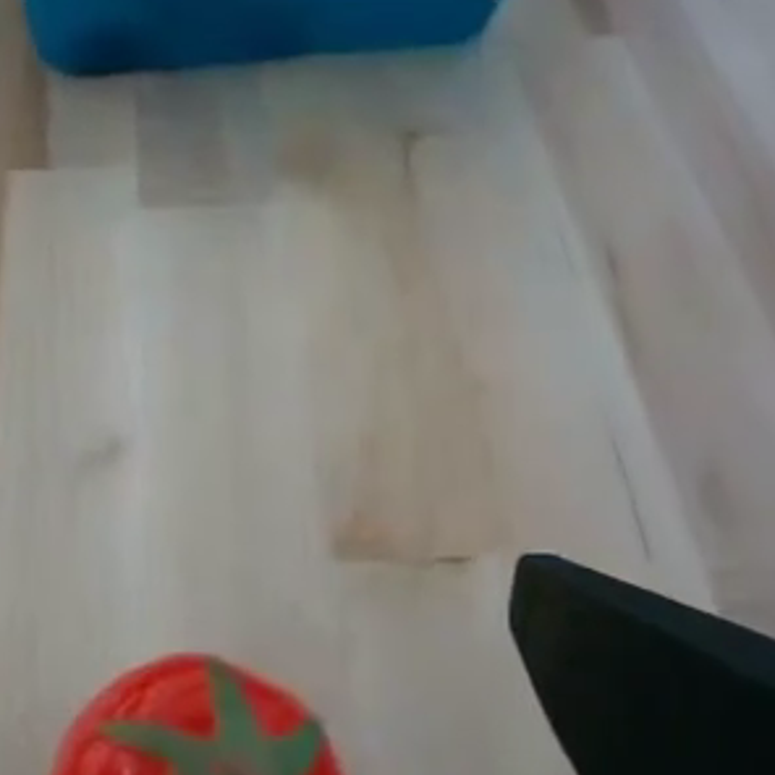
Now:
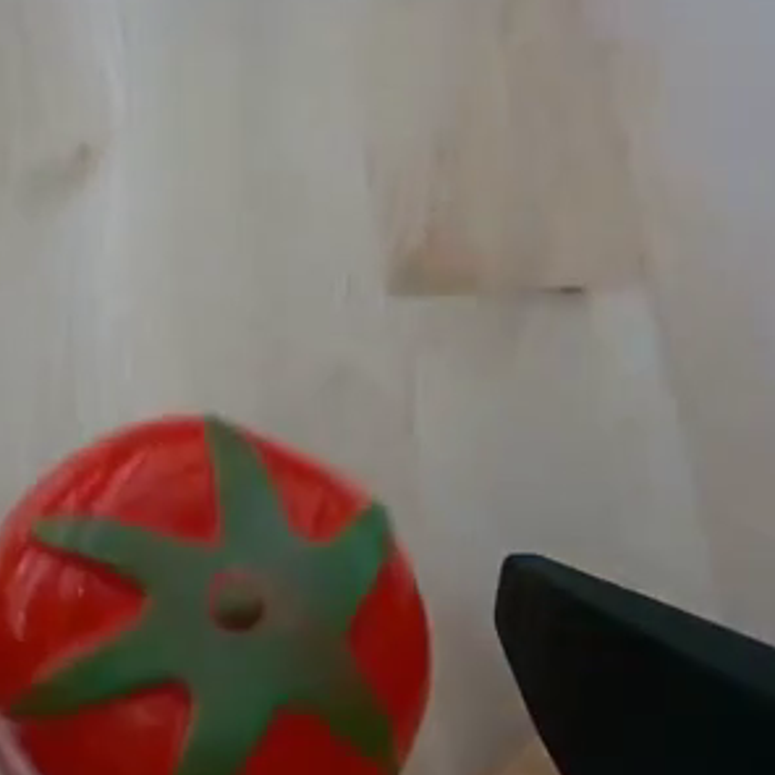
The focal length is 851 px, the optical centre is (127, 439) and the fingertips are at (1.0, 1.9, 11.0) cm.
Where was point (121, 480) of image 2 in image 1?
[153, 697]
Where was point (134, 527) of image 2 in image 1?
[162, 728]
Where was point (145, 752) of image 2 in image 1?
out of view
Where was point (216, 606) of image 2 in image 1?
out of view
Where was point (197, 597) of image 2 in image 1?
[202, 774]
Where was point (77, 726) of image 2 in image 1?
out of view
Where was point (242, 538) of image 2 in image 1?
[230, 736]
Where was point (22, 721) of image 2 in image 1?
out of view
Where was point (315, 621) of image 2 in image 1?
out of view
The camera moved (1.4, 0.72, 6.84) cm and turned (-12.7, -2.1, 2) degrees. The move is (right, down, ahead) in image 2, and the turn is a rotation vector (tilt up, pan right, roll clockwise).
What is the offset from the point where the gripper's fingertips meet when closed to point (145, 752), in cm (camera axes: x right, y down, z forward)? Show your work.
Match in image 1: out of view, so can't triangulate
Estimated depth ~ 9.0 cm
Right of the camera = (x - centre x) * depth / focal length = (145 - 127) * 9.0 / 851 = 0.2 cm
Down from the camera = (y - centre y) * depth / focal length = (752 - 439) * 9.0 / 851 = 3.3 cm
Offset = (right, down, depth) - fingertips = (0.2, 3.3, 9.0) - (1.0, 1.9, 11.0) = (-0.8, 1.4, -2.0) cm
Would closing now pinch that exact spot? yes
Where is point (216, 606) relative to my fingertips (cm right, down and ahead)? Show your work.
Match in image 1: out of view, so can't triangulate
Estimated depth ~ 9.5 cm
Right of the camera = (x - centre x) * depth / focal length = (216 - 127) * 9.5 / 851 = 1.0 cm
Down from the camera = (y - centre y) * depth / focal length = (606 - 439) * 9.5 / 851 = 1.9 cm
Offset = (right, down, depth) - fingertips = (1.0, 1.9, 9.5) - (1.0, 1.9, 11.0) = (0.0, 0.0, -1.5) cm
Would closing now pinch that exact spot? yes
